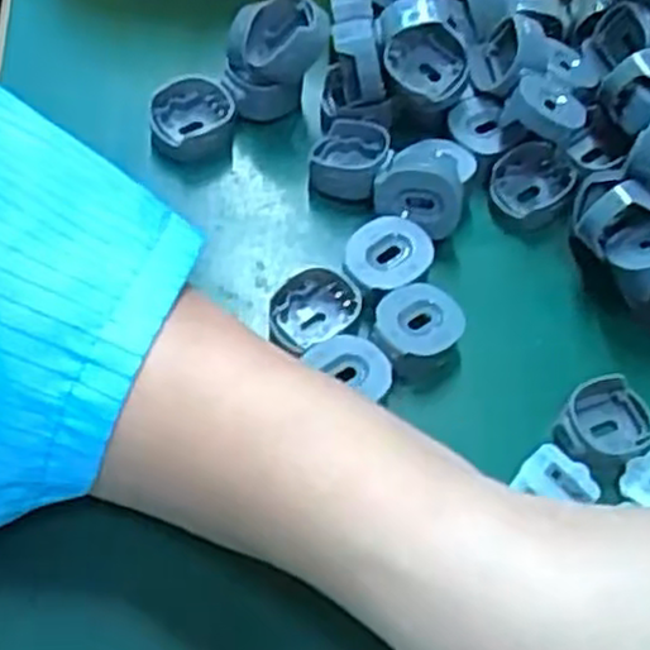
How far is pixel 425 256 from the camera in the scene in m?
0.286

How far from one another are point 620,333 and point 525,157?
2.77 inches

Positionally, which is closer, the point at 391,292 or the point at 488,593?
the point at 488,593

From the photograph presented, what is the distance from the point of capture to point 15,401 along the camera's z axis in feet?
0.666

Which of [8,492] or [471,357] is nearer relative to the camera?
[8,492]

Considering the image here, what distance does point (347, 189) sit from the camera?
1.012 ft

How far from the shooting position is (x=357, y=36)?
31.2 centimetres

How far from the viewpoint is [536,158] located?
319 mm

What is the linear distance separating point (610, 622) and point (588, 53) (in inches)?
9.61

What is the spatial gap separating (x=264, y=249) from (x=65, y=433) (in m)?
0.116

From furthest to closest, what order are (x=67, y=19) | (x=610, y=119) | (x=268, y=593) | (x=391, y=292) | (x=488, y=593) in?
(x=67, y=19) → (x=610, y=119) → (x=391, y=292) → (x=268, y=593) → (x=488, y=593)

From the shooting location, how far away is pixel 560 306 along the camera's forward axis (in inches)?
11.88

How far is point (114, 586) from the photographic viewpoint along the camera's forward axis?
0.241 m

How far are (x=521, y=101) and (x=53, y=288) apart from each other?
172 mm

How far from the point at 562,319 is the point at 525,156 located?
0.060 m

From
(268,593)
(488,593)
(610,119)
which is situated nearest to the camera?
(488,593)

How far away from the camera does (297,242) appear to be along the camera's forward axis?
11.93 inches

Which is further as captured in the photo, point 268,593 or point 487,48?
point 487,48

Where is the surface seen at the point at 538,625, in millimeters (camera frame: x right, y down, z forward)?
(40, 56, 164)

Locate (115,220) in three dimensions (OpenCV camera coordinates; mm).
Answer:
(-51, -25, 225)

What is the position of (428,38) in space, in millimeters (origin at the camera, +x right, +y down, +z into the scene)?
(35, -97, 314)

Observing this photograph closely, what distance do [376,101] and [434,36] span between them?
2.9 cm

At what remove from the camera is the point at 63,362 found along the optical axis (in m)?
0.202
